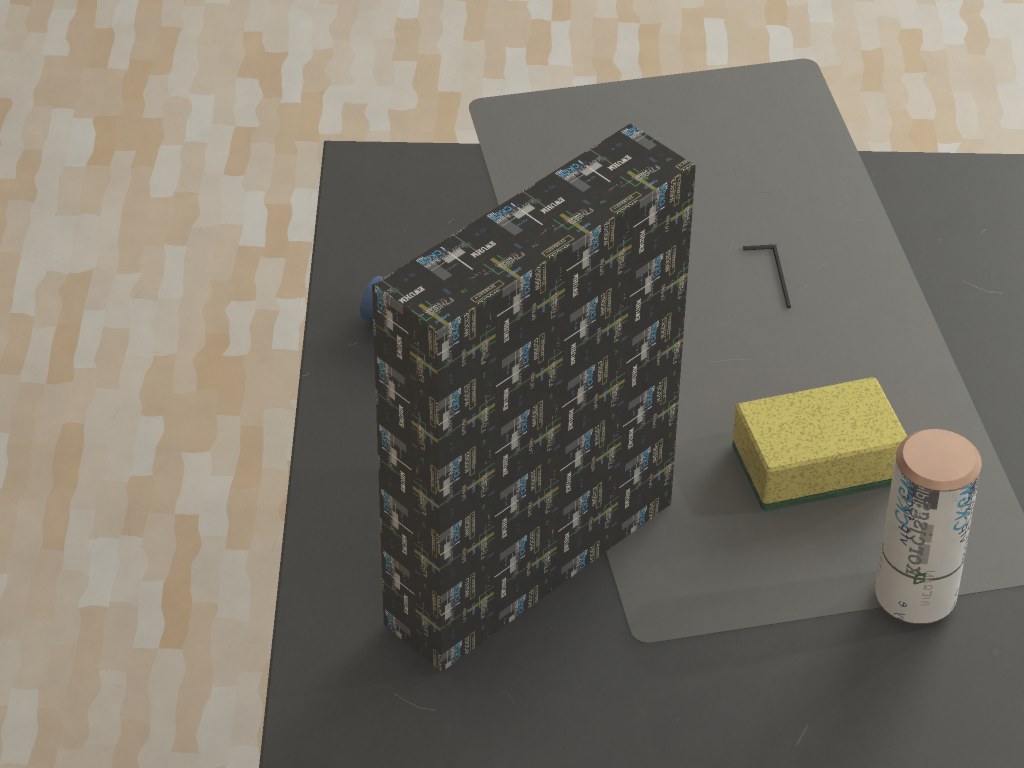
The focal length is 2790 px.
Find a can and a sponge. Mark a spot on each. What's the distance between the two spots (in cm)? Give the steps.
Can: pixel (927, 525), depth ≈ 173.8 cm
Sponge: pixel (817, 443), depth ≈ 186.7 cm
Gap across the image ≈ 7.3 cm
Depth gap = 186.7 - 173.8 = 12.9 cm
Distance = √(gap across the image² + depth gap²) = √(7.3² + 12.9²) = 14.8 cm
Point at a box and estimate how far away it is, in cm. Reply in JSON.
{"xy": [530, 391], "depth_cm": 167.2}
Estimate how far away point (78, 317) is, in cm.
303.8
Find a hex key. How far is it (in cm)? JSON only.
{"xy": [778, 267], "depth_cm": 204.8}
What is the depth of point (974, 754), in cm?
173.4
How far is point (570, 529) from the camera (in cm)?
179.8
